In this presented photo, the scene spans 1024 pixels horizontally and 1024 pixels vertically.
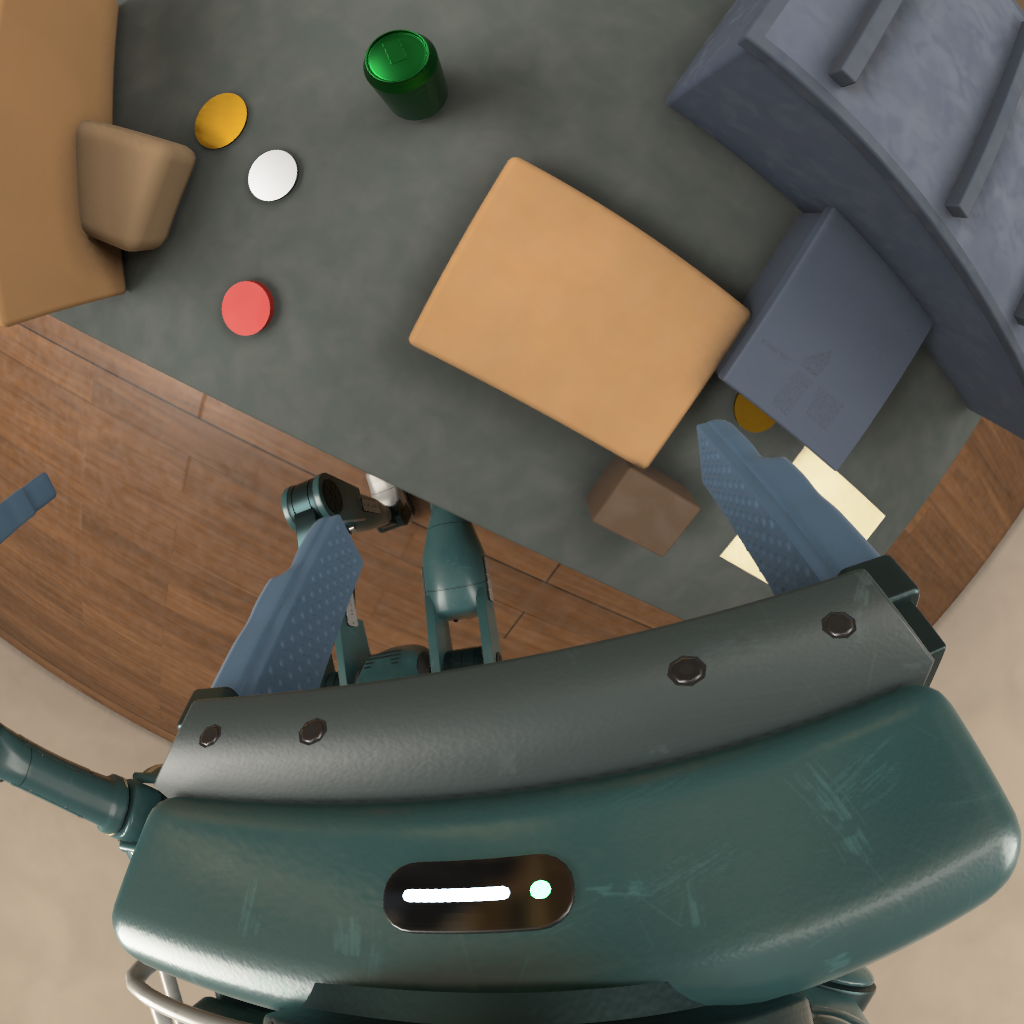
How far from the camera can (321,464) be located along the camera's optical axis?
140.8 cm

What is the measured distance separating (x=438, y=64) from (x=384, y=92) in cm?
5.3

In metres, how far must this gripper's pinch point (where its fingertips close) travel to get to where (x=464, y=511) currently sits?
0.49

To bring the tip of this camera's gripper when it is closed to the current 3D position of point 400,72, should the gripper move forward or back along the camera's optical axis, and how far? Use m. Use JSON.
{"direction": "forward", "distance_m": 0.149}

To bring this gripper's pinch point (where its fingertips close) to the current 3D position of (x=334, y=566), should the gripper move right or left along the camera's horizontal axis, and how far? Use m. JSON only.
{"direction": "left", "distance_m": 0.054}

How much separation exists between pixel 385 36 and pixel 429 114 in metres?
0.12

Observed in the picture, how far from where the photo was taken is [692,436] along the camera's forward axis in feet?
1.97

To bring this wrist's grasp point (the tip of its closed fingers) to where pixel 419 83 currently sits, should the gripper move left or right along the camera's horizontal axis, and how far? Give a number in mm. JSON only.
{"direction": "left", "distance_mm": 78}

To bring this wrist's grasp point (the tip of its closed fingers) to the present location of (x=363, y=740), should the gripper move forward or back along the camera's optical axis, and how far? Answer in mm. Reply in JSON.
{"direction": "back", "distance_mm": 92}

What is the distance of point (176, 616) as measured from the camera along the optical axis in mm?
1685

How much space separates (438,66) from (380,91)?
2.13 inches

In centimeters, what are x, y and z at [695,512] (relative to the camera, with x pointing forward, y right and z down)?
(58.4, 21.8, 0.1)

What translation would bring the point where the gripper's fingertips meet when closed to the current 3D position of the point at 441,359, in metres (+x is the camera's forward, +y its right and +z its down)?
(0.352, -0.074, -0.151)

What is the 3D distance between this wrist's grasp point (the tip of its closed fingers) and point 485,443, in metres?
0.46

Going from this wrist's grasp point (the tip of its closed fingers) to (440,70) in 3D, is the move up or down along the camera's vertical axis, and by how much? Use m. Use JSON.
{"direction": "up", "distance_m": 0.383}

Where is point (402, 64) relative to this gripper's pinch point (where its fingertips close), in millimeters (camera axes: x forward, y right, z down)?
(145, -91, -359)

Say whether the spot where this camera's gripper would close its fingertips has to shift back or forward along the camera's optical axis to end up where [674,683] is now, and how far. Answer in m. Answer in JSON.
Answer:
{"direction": "back", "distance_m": 0.097}

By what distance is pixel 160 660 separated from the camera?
181.0 centimetres

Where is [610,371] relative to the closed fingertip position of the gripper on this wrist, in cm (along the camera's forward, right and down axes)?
(35.8, 10.0, -14.1)

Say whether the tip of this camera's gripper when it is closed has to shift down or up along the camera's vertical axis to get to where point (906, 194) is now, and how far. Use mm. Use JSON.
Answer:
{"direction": "up", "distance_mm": 251}
